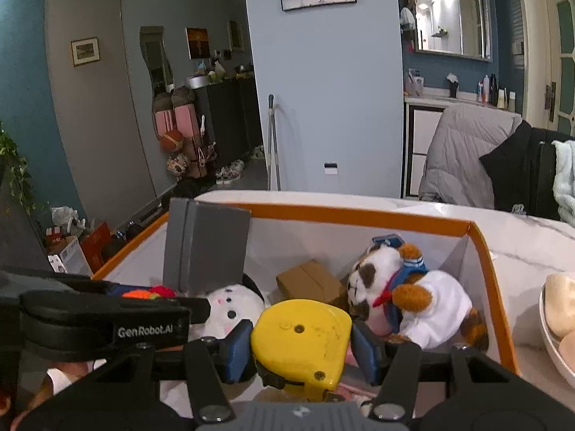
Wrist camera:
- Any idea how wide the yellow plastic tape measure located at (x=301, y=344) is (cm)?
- 4.2 centimeters
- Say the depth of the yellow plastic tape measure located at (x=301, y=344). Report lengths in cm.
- 12.4 centimeters
